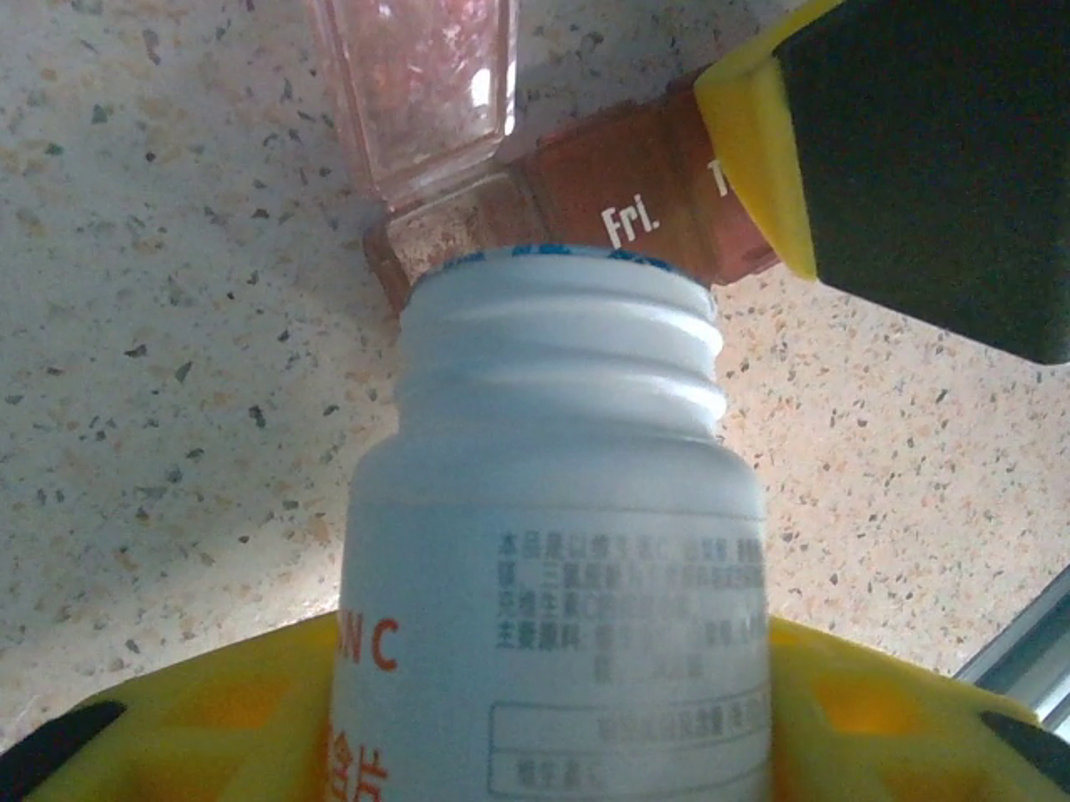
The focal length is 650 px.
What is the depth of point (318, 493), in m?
0.124
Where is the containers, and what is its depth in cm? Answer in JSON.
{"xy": [585, 203], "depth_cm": 11.3}
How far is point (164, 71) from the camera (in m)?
0.104
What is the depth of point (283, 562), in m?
0.123
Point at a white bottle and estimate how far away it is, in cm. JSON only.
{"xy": [552, 550], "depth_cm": 5.6}
